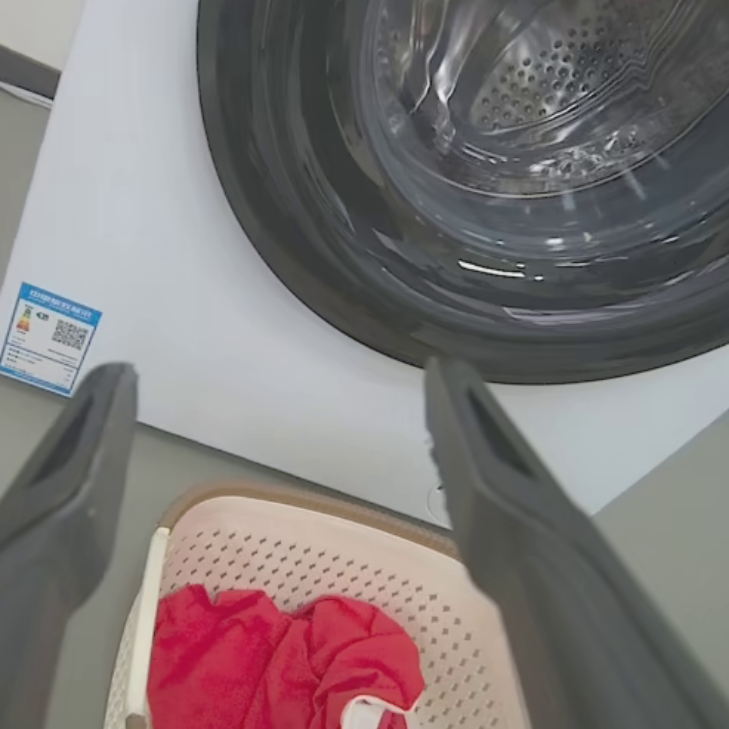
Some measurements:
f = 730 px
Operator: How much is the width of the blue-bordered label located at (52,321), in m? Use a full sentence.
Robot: Measured across, the blue-bordered label located at (52,321) comes to 0.071 meters.
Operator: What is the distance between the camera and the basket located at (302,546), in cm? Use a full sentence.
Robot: From where the picture was taken, the basket located at (302,546) is about 56.8 centimeters away.
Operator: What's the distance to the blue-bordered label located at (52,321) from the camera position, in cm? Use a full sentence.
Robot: The blue-bordered label located at (52,321) appears at a camera distance of 62.3 centimeters.
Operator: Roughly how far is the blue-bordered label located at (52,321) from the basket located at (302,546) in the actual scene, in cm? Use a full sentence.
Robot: The 3D distance between the blue-bordered label located at (52,321) and the basket located at (302,546) comes to 27.8 centimeters.
